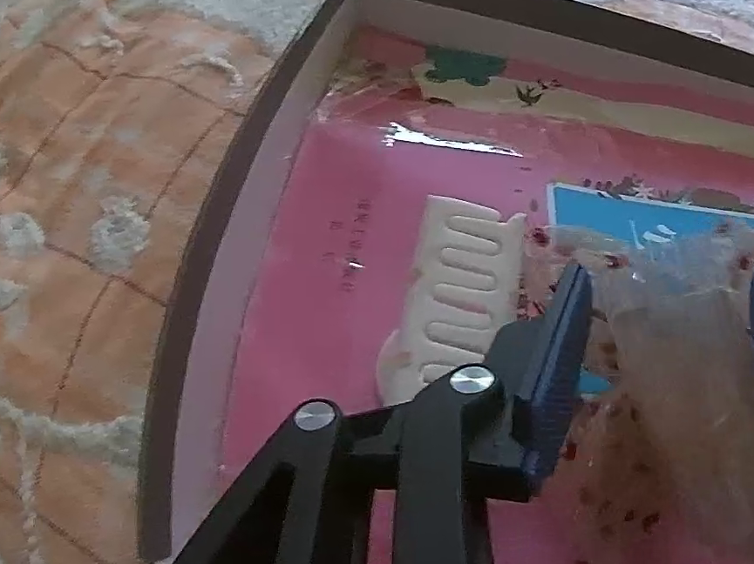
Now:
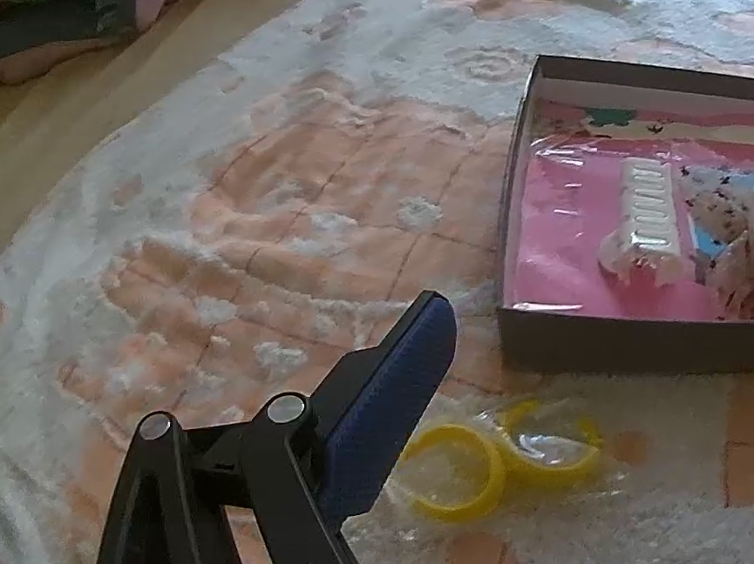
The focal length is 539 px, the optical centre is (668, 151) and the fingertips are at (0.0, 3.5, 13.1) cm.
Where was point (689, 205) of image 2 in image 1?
[551, 276]
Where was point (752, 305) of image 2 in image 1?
[644, 513]
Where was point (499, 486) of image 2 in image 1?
out of view
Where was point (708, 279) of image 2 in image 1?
[567, 469]
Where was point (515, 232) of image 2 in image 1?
[241, 295]
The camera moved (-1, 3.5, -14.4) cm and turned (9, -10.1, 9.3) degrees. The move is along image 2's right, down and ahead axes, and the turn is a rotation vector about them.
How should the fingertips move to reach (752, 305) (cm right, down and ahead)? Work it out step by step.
Match in image 1: (644, 513)
Lens distortion: too large to triangulate
Depth by eye ~ 23.9 cm
Right of the camera ~ 3.9 cm
Down from the camera ~ 7.1 cm
From the fingertips = (right, down, depth) - fingertips = (3.9, 7.1, 23.9) - (0.0, 3.5, 13.1) = (3.9, 3.6, 10.8) cm
If I closed now, would that point be between the fingertips? no
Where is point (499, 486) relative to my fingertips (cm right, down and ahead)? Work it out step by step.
Match in image 1: out of view, so can't triangulate
Depth by eye ~ 14.4 cm
Right of the camera ~ -5.5 cm
Down from the camera ~ 10.9 cm
From the fingertips = (right, down, depth) - fingertips = (-5.5, 10.9, 14.4) - (0.0, 3.5, 13.1) = (-5.5, 7.4, 1.3) cm
If I closed now, would that point be between the fingertips? no
